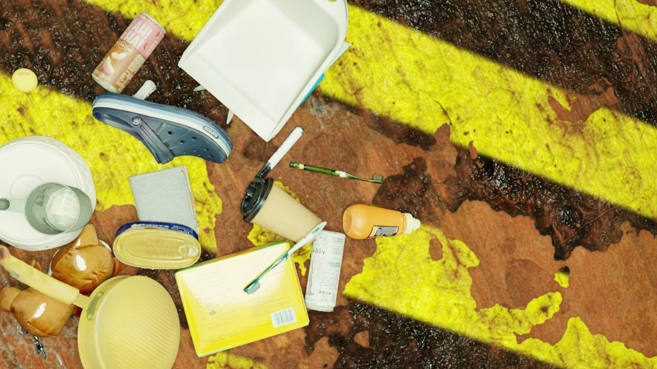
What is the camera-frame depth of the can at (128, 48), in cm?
95.3
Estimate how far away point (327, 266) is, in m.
0.967
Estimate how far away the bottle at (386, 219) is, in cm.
101.3
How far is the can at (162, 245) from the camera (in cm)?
93.9
